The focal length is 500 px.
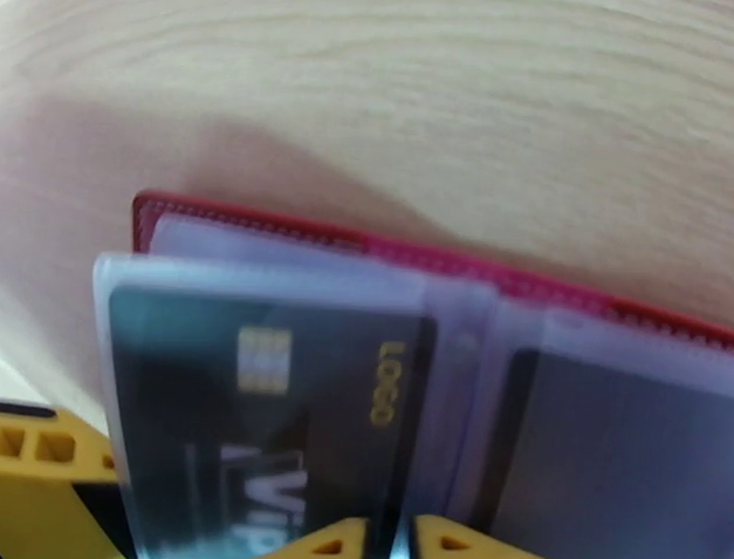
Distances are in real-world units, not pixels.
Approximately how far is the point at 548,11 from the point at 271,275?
2.39 inches

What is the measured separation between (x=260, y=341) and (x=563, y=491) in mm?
56

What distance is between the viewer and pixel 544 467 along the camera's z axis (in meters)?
0.074

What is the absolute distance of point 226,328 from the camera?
0.238 feet

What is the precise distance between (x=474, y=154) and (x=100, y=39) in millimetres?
115

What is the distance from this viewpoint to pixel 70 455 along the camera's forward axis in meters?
0.092

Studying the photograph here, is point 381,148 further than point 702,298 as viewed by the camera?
Yes

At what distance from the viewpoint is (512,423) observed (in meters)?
0.075

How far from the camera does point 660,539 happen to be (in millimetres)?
67

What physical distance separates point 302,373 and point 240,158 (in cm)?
4.8

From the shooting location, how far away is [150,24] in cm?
10.4

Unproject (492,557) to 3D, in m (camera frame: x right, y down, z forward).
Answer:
(0.020, 0.045, 0.069)

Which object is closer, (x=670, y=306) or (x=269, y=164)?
(x=670, y=306)

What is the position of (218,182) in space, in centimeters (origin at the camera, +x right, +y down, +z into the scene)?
(-3.2, -2.1, 10.2)

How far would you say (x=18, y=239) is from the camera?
0.158 m

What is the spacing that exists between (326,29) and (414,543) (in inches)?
3.77

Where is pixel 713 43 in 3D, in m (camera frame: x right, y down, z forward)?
(0.053, -0.037, 0.054)

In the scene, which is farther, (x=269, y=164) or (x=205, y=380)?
(x=269, y=164)

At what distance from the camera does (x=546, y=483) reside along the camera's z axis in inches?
2.92

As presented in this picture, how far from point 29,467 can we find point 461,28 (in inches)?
4.61

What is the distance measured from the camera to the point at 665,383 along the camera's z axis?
63mm
